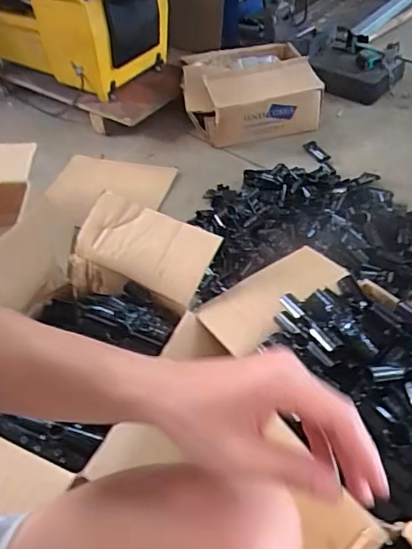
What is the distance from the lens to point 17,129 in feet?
5.577

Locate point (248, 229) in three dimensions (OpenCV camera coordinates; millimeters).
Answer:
(90, -95, 1081)

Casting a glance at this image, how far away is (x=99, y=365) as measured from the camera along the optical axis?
0.367m

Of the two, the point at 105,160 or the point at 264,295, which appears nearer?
the point at 264,295

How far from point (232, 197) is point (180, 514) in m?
0.948

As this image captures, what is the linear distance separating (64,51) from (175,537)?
1.443m

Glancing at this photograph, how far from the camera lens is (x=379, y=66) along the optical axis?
5.131ft

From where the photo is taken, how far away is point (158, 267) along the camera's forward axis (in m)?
0.931

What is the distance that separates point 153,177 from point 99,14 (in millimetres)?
442

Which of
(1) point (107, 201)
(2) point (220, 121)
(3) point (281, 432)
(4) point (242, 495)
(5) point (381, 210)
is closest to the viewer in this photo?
(3) point (281, 432)

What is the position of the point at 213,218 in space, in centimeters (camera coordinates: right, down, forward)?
(1.6, -12.2, 113.5)

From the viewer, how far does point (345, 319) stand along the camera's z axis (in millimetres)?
783

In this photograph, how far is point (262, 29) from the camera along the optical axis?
1885mm

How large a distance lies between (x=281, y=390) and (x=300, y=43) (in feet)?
5.383

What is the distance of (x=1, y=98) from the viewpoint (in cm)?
173.7

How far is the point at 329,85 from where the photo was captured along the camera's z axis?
5.234ft

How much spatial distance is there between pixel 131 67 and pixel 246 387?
139.3 centimetres

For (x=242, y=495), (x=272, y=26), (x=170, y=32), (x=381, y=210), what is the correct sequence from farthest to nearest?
(x=272, y=26) → (x=170, y=32) → (x=381, y=210) → (x=242, y=495)

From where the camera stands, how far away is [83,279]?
0.989 metres

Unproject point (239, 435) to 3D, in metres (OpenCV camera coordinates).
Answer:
(0.020, 0.094, 0.305)

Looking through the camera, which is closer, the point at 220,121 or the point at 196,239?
the point at 196,239

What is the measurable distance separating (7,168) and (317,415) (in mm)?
1068

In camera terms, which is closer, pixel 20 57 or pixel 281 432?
pixel 281 432
